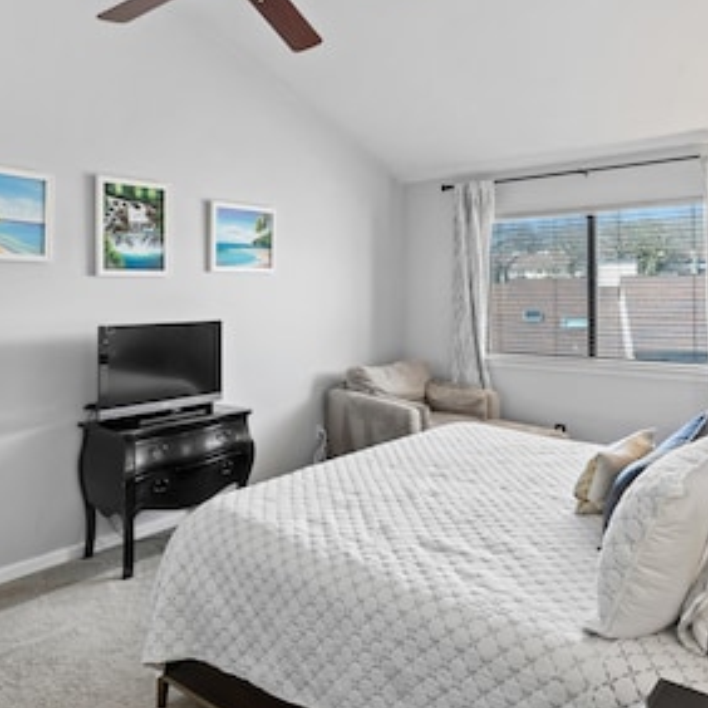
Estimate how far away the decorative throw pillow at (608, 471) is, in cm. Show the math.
Opposite edges: (648, 429), (578, 513)
True size ≈ 36.6 cm
Size in pixels = sqrt((648 - 578)^2 + (513 - 429)^2) = 109 px
Focal length ≈ 680 px
Depth = focal length * true size / size in pixels = 680 * 36.6 / 109 = 228.3 cm
